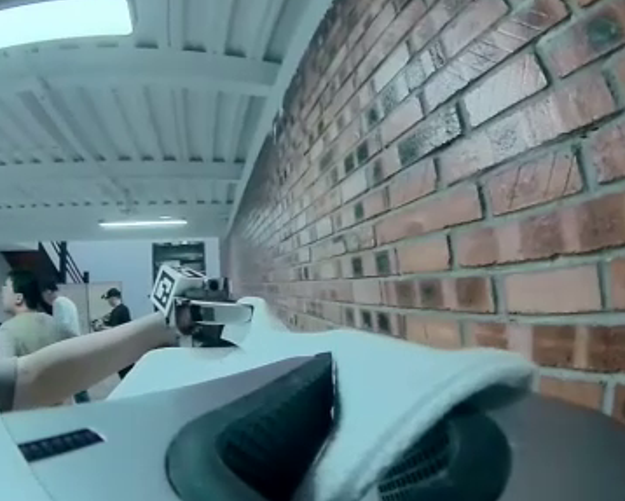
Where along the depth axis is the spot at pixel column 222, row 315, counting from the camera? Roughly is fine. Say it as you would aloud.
thirty-seven centimetres
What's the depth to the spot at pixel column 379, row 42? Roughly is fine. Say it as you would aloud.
forty-four centimetres
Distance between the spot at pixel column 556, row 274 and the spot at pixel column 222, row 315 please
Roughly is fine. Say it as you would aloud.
forty-one centimetres
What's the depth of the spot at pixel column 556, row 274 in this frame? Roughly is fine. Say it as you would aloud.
twenty-one centimetres
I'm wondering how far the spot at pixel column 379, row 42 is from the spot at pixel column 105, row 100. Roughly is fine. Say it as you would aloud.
two hundred one centimetres
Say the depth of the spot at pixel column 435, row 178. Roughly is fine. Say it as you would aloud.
thirty-six centimetres
